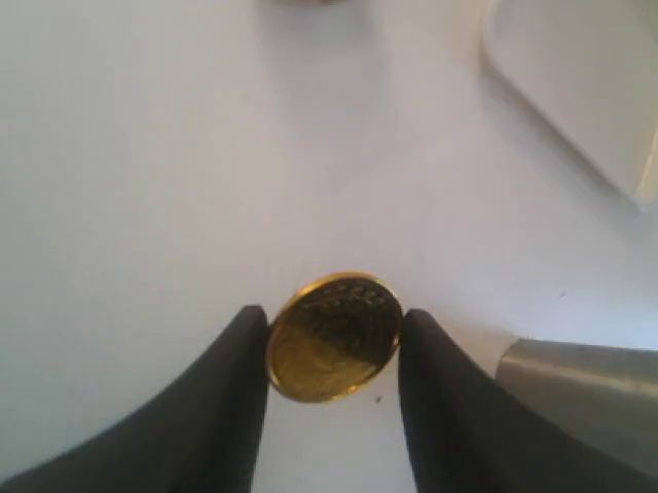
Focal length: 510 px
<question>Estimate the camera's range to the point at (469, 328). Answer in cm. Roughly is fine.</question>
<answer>34 cm.</answer>
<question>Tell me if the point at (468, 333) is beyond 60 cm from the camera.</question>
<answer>No.</answer>
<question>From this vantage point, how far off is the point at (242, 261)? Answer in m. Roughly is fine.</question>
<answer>0.27 m.</answer>
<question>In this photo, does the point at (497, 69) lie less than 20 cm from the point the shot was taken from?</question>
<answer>No.</answer>
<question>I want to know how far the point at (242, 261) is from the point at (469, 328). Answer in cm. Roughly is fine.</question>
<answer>16 cm.</answer>
